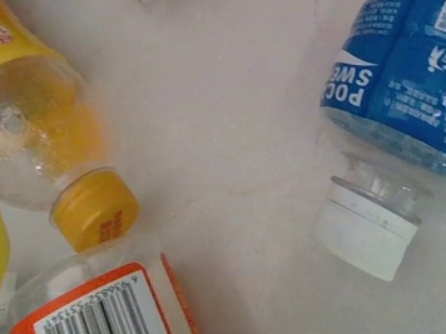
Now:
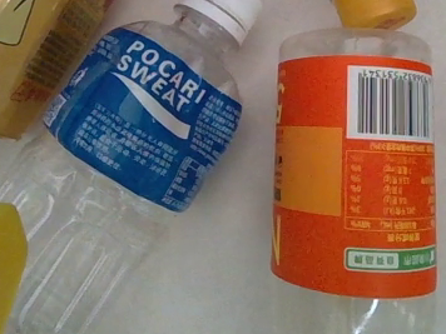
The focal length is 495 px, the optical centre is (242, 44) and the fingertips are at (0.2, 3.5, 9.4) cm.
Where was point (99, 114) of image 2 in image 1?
out of view
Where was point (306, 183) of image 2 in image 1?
out of view
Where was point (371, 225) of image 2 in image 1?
out of view
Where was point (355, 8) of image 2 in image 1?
[68, 230]
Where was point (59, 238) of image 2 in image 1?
out of view
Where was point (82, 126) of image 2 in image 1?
out of view
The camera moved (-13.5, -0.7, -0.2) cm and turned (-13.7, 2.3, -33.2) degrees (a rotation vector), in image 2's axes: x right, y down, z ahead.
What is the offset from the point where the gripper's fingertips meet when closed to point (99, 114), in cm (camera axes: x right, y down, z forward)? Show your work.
In image 1: out of view, so can't triangulate
Depth by eye ≈ 16.8 cm
Right of the camera = (x - centre x) · depth / focal length = (99 - 242) · 16.8 / 495 = -4.9 cm
Down from the camera = (y - centre y) · depth / focal length = (114 - 44) · 16.8 / 495 = 2.4 cm
From the fingertips = (right, down, depth) - fingertips = (-4.9, 2.4, 16.8) - (0.2, 3.5, 9.4) = (-5.1, -1.1, 7.4) cm
Between the fingers? no
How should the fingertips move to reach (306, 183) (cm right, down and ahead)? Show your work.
In image 1: out of view, so can't triangulate
Depth by eye ≈ 16.3 cm
Right of the camera = (x - centre x) · depth / focal length = (306 - 242) · 16.3 / 495 = 2.1 cm
Down from the camera = (y - centre y) · depth / focal length = (183 - 44) · 16.3 / 495 = 4.6 cm
From the fingertips = (right, down, depth) - fingertips = (2.1, 4.6, 16.3) - (0.2, 3.5, 9.4) = (1.9, 1.1, 6.9) cm
Between the fingers? no
